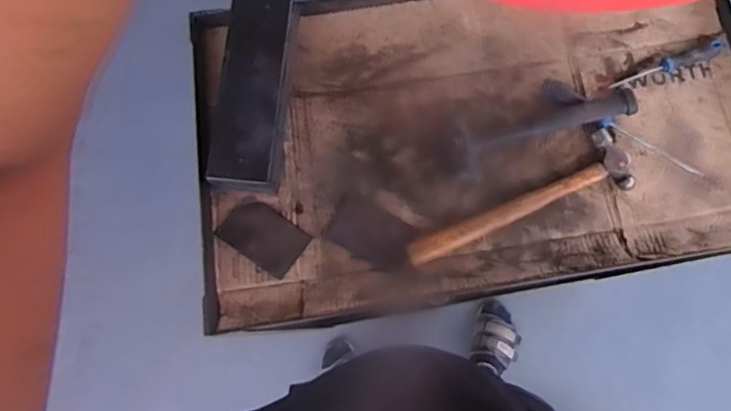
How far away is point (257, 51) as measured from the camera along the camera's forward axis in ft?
2.412

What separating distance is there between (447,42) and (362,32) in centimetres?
13.2

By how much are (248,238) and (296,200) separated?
81mm

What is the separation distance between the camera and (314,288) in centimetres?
73.9

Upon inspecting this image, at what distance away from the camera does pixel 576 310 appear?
1399mm

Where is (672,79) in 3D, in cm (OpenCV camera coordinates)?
(46.3, -18.9, 75.1)

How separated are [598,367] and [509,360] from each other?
0.761 feet

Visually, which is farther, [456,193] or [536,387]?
[536,387]

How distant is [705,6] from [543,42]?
0.854 feet

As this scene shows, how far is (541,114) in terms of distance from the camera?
0.751 metres

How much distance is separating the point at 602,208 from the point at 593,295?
749 mm

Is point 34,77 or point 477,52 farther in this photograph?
point 477,52

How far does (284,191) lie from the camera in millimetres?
773

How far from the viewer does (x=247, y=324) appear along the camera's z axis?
72.4 cm

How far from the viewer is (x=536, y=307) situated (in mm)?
1427

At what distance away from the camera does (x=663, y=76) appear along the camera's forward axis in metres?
0.750

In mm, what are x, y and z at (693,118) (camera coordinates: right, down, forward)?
(485, -128, 738)

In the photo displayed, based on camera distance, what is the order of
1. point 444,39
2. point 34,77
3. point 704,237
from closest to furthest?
1. point 34,77
2. point 704,237
3. point 444,39

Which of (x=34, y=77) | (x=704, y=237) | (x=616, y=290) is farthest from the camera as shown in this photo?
(x=616, y=290)

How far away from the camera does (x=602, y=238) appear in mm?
709

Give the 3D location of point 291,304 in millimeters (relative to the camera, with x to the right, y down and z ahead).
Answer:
(-95, 129, 739)

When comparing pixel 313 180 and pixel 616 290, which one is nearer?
pixel 313 180

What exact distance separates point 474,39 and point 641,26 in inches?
10.36
